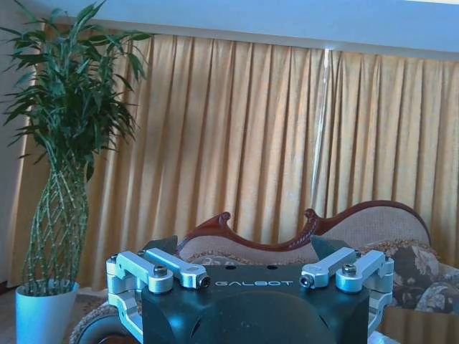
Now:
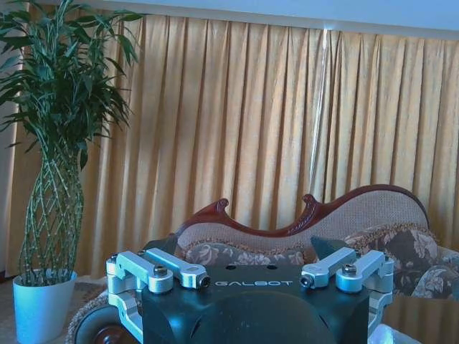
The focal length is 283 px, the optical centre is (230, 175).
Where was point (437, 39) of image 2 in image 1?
[435, 59]
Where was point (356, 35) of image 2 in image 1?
[356, 55]
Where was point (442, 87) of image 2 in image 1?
[442, 105]
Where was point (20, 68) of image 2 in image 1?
[33, 83]
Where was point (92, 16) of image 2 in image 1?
[103, 36]
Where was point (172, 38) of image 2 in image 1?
[179, 56]
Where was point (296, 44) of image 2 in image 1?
[298, 63]
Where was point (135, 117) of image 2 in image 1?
[140, 131]
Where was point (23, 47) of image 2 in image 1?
[37, 64]
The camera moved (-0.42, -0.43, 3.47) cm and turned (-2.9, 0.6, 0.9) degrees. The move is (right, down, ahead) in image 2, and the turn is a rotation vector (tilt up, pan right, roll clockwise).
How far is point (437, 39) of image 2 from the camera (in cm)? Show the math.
In image 1: (435, 59)
Lens distortion: small
Without the rotation = (435, 59) rotated by (2.9, -0.6, -0.9) degrees = (433, 40)
Disparity in x = 433 − 437 = -4 px, too small to triangulate
Depth ≈ 239.8 cm
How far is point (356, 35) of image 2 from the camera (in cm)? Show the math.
In image 1: (356, 55)
Lens distortion: small
Without the rotation = (356, 55) rotated by (2.9, -0.6, -0.9) degrees = (353, 36)
Disparity in x = 353 − 356 = -3 px, too small to triangulate
Depth ≈ 241.7 cm
